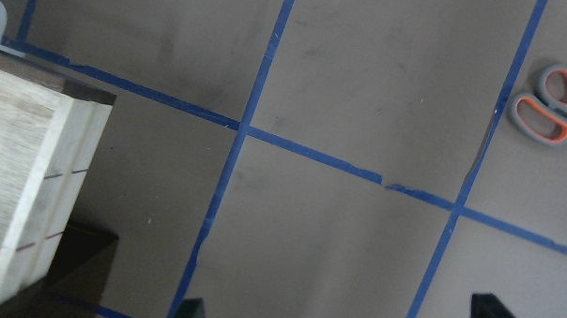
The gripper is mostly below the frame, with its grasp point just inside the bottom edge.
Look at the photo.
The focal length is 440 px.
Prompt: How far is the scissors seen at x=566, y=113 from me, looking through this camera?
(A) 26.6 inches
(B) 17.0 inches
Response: B

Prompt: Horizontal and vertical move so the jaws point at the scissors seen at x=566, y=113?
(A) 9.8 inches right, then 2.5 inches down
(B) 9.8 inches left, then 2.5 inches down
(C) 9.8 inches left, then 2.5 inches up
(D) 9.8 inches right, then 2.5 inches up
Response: D

